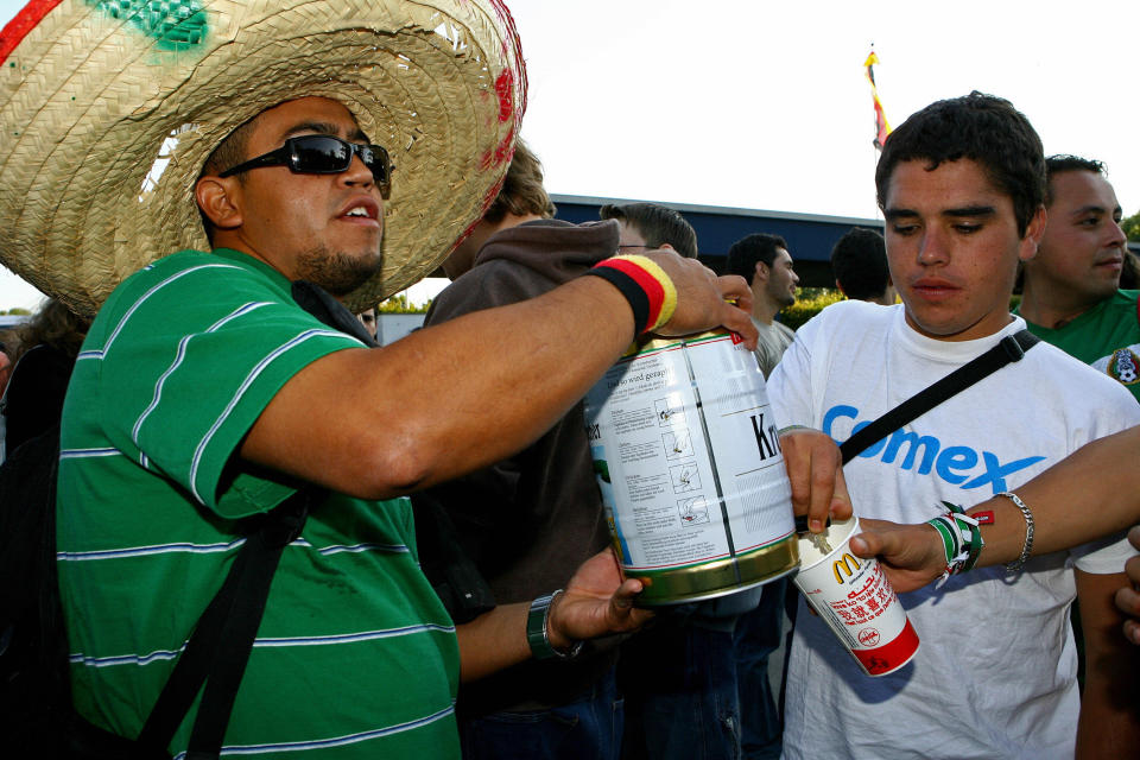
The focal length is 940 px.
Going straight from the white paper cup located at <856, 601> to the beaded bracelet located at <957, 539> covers 15.8 cm.
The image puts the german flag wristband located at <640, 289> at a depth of 66.9 cm.
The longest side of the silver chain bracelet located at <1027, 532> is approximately 7.1 cm.
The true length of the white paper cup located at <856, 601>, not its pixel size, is 12.6 cm.
